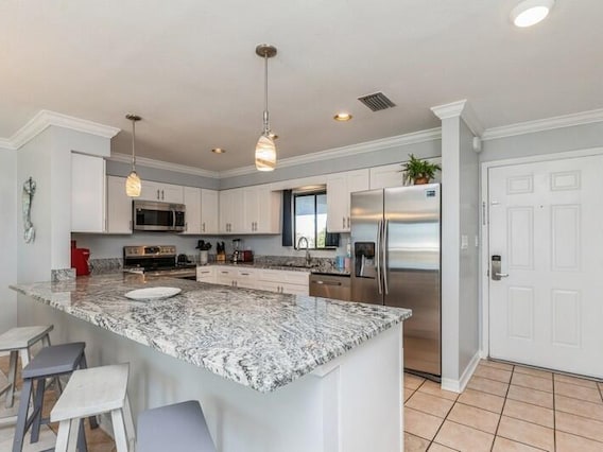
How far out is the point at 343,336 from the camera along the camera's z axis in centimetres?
123

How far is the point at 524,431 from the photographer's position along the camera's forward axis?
7.14ft

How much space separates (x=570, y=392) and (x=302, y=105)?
325 cm

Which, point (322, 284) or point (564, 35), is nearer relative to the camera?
point (564, 35)

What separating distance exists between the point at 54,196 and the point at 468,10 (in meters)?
3.35

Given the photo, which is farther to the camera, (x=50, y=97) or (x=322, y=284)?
(x=322, y=284)

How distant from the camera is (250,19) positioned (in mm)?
1697

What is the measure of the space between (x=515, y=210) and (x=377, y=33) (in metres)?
2.47

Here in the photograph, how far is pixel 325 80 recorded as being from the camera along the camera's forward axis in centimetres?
233

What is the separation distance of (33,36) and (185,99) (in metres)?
0.98

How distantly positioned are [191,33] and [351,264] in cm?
247

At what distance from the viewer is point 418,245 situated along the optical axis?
2986 mm

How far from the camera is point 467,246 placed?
303cm

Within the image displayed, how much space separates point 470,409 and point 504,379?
2.46 ft

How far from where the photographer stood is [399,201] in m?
3.11

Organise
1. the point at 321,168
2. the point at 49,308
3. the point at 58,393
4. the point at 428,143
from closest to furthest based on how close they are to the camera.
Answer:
1. the point at 58,393
2. the point at 49,308
3. the point at 428,143
4. the point at 321,168

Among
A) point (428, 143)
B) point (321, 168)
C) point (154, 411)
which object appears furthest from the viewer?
point (321, 168)

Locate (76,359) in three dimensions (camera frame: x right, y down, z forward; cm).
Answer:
(-128, 76, 191)

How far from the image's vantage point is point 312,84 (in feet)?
7.85

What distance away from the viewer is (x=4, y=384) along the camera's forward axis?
2.93m

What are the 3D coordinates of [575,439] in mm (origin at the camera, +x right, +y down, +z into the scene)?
(1734, 1352, 2080)

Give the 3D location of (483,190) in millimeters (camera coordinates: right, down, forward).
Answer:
(1911, -372, 3467)

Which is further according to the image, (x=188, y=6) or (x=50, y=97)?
(x=50, y=97)
